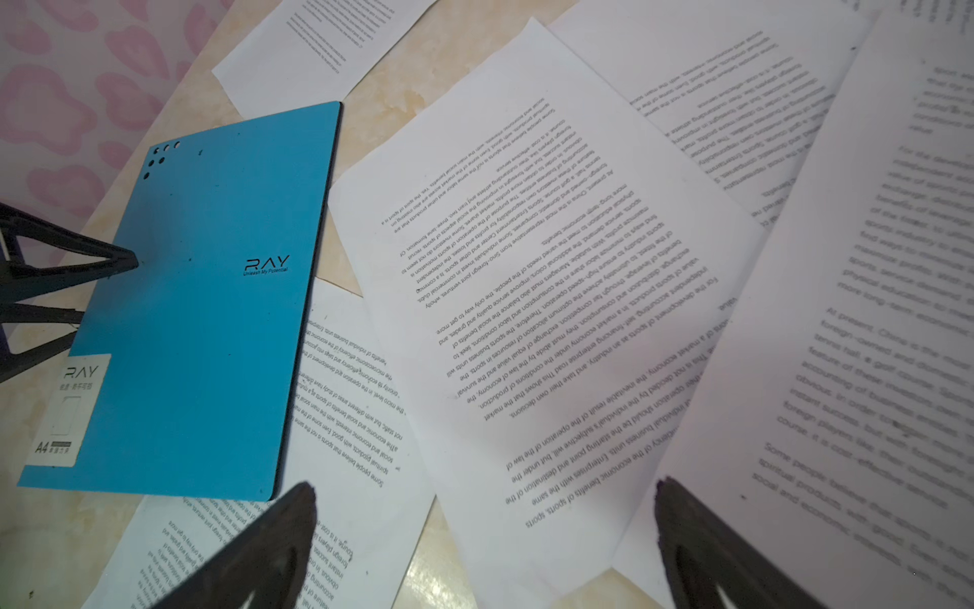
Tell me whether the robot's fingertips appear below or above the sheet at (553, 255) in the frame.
Below
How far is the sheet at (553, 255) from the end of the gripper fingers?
Approx. 14.2 centimetres
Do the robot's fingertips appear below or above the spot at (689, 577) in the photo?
Above
